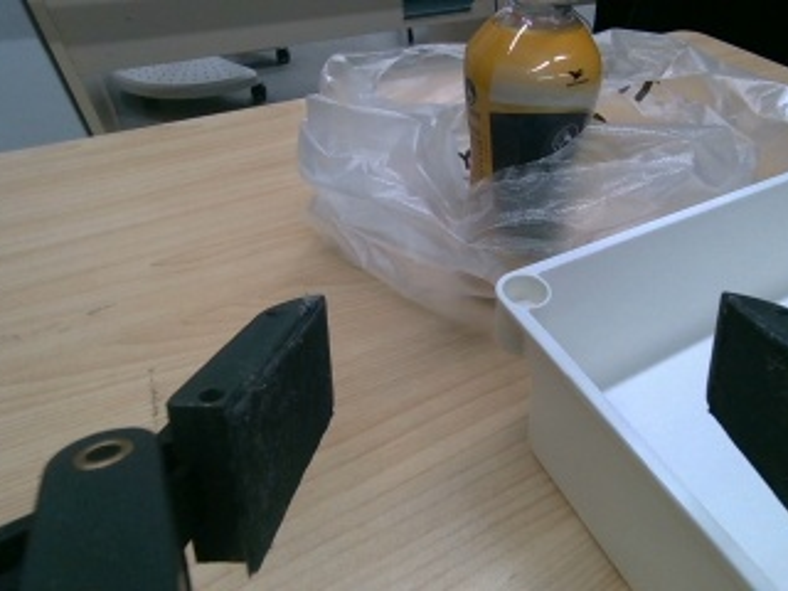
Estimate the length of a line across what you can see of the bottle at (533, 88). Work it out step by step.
Actual size ~ 5.4 cm
Edges: (467, 93), (599, 85)
Size in pixels = sqrt((599 - 467)**2 + (93 - 85)**2) = 132 px
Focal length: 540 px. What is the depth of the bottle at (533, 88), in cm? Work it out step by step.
Depth = focal length * actual size / size in pixels = 540 * 5.4 / 132 = 22.1 cm
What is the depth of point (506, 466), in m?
0.222
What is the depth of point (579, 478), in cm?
19.0
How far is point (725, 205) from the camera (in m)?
0.227
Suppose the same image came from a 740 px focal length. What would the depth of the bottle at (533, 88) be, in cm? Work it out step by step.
Depth = focal length * actual size / size in pixels = 740 * 5.4 / 132 = 30.3 cm
